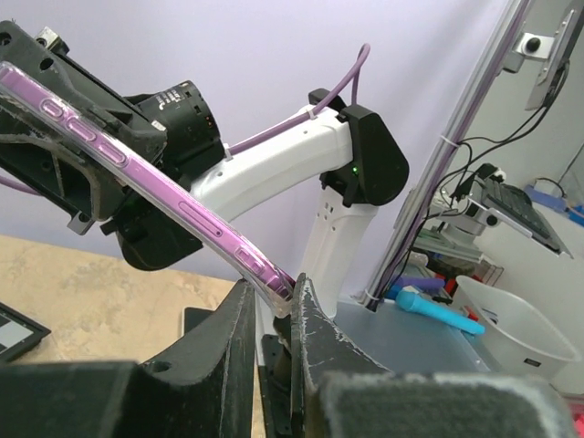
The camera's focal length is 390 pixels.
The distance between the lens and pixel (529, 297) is 2625 mm.
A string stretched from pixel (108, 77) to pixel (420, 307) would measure 831 mm.
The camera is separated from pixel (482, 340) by 983 mm.
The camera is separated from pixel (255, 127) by 731 mm.
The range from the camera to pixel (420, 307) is 960 mm.
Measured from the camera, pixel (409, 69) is 735 mm away.
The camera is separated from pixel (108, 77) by 654 mm.
